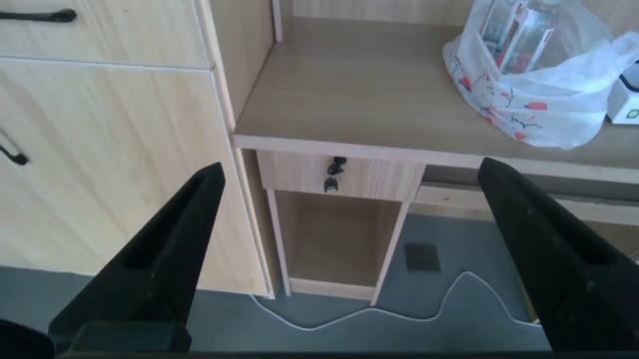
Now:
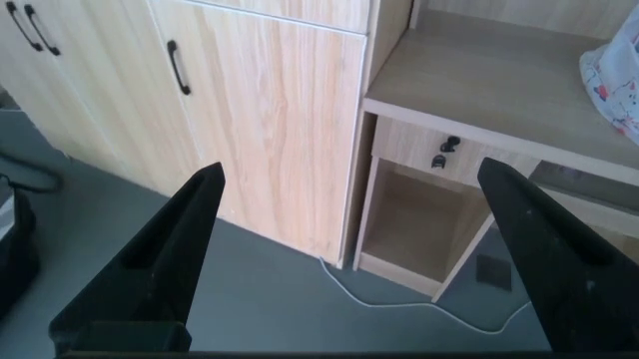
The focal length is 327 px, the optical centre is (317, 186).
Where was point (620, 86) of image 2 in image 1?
[478, 77]
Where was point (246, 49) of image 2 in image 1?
[76, 103]
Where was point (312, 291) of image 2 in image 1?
[247, 332]
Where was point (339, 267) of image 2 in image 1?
[272, 297]
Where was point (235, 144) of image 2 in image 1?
[108, 205]
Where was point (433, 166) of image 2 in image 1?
[326, 189]
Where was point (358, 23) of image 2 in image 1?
[197, 58]
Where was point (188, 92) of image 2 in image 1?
[24, 161]
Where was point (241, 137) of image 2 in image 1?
[112, 197]
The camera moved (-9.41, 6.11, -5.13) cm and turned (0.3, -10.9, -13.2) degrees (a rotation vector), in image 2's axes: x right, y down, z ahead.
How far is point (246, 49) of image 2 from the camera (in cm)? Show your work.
In image 1: (76, 103)
Lens distortion: small
With the camera's turn undone = (76, 103) rotated by (-0.3, 10.9, 13.2) degrees = (182, 73)
Parallax in x = 182 − 246 = -64 px
Pixels from centre = 182 − 317 = -135 px
Depth = (focal length × move right − pixels from centre × move ahead) / parallax = (327 × (-9.41) − (-135) × (-5.13)) / (-64) = (-3077.07 − 692.55) / (-64) = -3769.62 / (-64) = 58.9 cm
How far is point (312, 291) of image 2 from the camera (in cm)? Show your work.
In image 1: (247, 332)
Lens distortion: small
With the camera's turn undone = (247, 332) rotated by (-0.3, 10.9, 13.2) degrees = (279, 317)
Parallax in x = 279 − 312 = -33 px
Pixels from centre = 279 − 317 = -38 px
Depth = (focal length × move right − pixels from centre × move ahead) / parallax = (327 × (-9.41) − (-38) × (-5.13)) / (-33) = (-3077.07 − 194.94) / (-33) = -3272.01 / (-33) = 99.2 cm
